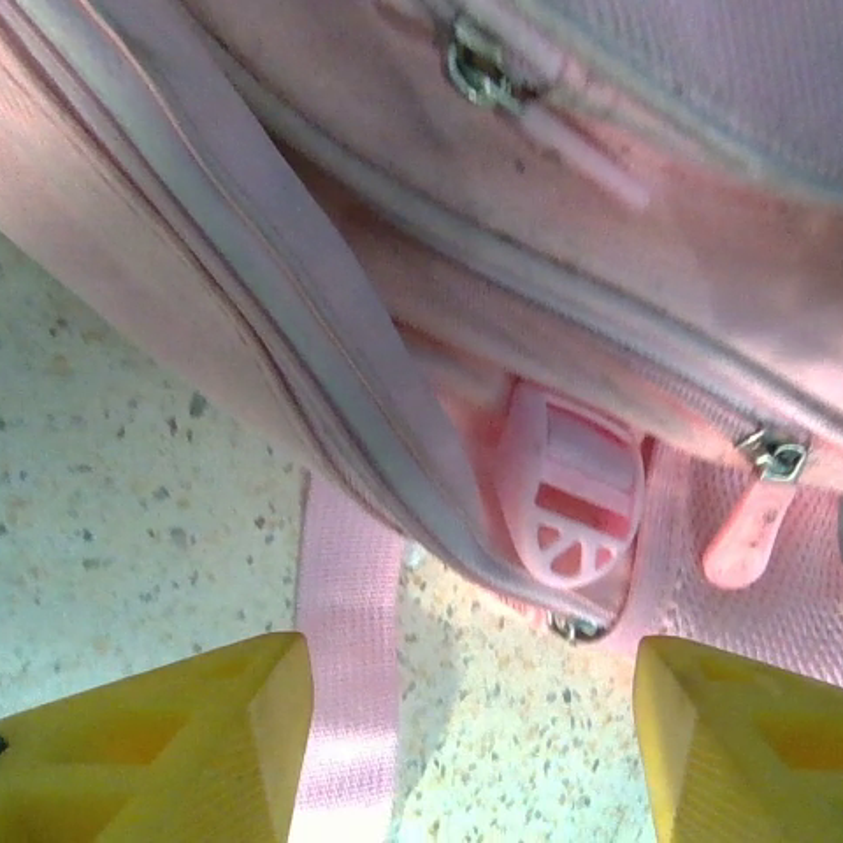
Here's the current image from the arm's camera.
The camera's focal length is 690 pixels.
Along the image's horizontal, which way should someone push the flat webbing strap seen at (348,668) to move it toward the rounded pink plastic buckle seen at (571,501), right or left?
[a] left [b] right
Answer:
b
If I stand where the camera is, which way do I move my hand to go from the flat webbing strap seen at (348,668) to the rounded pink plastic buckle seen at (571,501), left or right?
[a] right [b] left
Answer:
a
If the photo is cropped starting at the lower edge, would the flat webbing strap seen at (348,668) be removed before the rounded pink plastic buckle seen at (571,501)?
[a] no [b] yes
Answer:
b
